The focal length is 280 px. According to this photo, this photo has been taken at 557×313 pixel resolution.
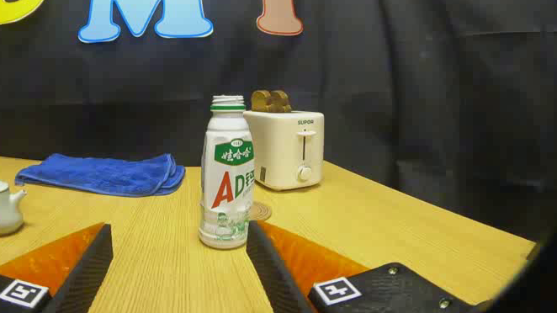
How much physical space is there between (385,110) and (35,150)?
3.391 feet

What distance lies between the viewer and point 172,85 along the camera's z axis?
0.605m

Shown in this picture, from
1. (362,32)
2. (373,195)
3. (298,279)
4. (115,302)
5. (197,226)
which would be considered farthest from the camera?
(362,32)

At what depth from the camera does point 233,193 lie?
11.38 inches

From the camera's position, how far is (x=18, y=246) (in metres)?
0.191

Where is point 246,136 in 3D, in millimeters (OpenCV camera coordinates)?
(-33, -24, 285)

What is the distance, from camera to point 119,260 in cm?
24.2

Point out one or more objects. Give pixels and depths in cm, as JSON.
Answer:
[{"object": "round coaster", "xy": [261, 211], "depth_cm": 42.9}]

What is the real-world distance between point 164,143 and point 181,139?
1.80 inches

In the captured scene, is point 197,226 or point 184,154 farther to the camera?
point 184,154

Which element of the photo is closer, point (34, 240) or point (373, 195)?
point (34, 240)

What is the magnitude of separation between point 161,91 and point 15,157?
0.507 m

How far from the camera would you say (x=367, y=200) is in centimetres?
48.9

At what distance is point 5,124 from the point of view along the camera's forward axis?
448 mm

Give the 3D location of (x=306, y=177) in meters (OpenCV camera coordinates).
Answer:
(0.057, 0.048, 0.528)

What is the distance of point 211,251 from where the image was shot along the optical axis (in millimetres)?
304

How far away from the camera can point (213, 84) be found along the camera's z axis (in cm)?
64.9

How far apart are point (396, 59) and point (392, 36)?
8.2cm
